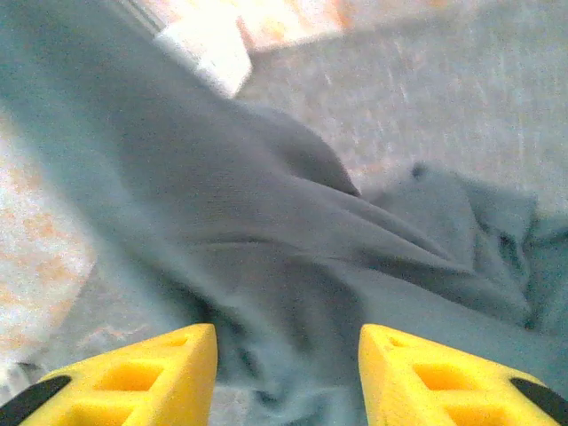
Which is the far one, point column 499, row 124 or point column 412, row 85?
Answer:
point column 412, row 85
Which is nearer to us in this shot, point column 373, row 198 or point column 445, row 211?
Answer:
point column 445, row 211
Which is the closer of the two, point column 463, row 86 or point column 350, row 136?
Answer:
point column 463, row 86
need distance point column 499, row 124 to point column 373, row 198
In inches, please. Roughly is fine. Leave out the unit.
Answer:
6
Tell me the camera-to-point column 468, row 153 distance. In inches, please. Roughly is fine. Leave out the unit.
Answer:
14
